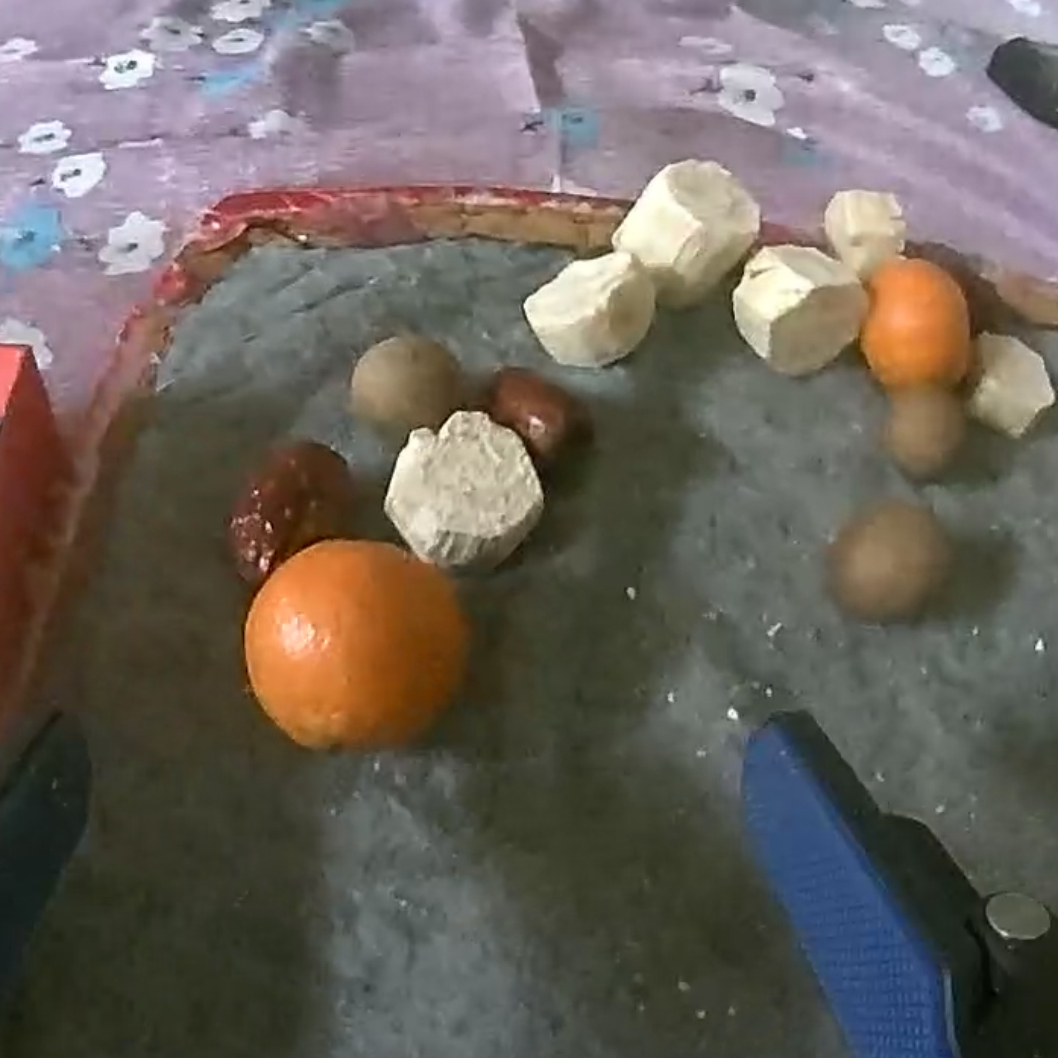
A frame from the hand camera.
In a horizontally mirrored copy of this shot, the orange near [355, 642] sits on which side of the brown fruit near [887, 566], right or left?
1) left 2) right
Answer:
2)
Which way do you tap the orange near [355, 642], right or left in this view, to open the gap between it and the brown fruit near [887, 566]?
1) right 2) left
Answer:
2)
